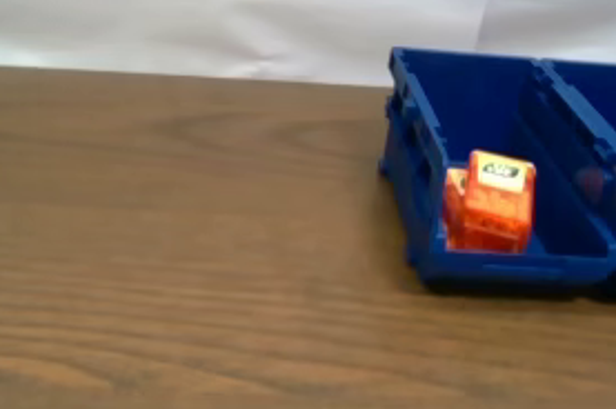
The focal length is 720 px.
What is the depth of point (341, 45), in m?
0.604
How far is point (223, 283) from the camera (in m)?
0.394
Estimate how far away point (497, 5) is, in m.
0.580
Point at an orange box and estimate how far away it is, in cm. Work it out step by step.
Pixel: (501, 181)
Endpoints: (462, 198), (533, 206)
Size in pixels = sqrt((533 - 462)^2 + (206 - 198)^2) = 71 px
True size ≈ 3.7 cm
Distance from the camera = focal length * true size / size in pixels = 720 * 3.7 / 71 = 37.5 cm
